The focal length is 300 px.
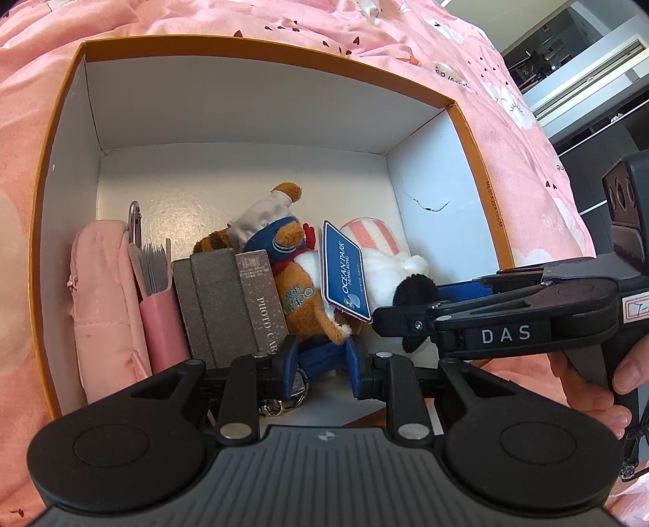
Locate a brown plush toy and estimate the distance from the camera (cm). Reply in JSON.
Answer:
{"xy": [302, 296], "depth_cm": 17.0}

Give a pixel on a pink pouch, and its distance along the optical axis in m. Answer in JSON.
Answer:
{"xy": [102, 292], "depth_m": 0.105}

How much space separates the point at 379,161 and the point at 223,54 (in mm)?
214

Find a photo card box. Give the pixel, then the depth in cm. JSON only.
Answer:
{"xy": [262, 300], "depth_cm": 16.8}

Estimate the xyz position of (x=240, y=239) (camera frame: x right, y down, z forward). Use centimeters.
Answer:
(-5.5, -2.0, 19.3)

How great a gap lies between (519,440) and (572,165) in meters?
2.22

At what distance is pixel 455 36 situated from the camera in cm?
76.2

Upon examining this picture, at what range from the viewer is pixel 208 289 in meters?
0.14

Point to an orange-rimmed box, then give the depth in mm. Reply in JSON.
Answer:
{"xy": [260, 45], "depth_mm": 145}

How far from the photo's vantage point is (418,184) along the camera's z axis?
0.29 m

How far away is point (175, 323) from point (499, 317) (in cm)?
13.9

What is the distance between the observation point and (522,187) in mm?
289

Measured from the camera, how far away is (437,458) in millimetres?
51

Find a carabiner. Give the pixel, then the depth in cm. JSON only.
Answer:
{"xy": [135, 223], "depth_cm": 14.1}

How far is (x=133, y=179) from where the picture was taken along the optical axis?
194 mm

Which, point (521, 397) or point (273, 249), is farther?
point (273, 249)

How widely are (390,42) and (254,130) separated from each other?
34.8 centimetres

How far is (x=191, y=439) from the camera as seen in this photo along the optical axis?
0.05m

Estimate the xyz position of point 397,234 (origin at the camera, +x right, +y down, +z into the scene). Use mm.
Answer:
(75, -36, 304)

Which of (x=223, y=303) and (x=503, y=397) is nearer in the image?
(x=503, y=397)

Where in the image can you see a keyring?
[284,401]

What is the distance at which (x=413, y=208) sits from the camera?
298 millimetres

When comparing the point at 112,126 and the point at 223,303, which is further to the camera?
the point at 112,126
